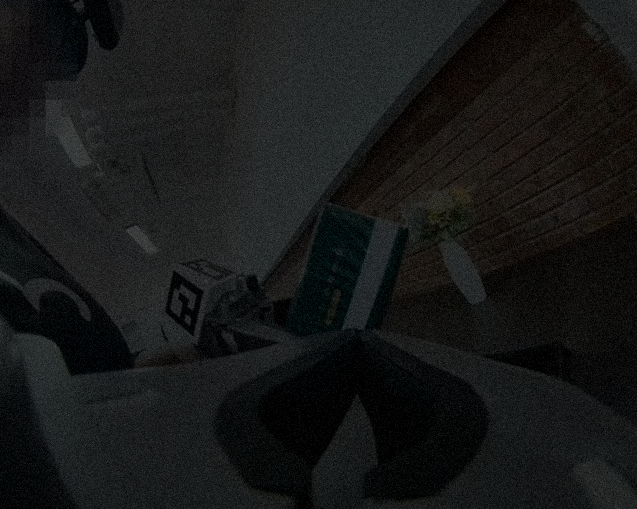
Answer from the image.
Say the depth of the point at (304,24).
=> 71.8 cm
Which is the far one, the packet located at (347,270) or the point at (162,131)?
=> the point at (162,131)
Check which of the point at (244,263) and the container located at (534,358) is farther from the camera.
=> the point at (244,263)
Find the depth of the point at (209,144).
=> 235.9 cm
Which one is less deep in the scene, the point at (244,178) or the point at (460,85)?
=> the point at (460,85)
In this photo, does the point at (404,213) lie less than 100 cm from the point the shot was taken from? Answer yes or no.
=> yes
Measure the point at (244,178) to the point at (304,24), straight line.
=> 152.2 cm
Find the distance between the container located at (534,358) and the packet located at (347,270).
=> 25.4 cm
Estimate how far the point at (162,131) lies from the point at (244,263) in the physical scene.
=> 229.2 cm
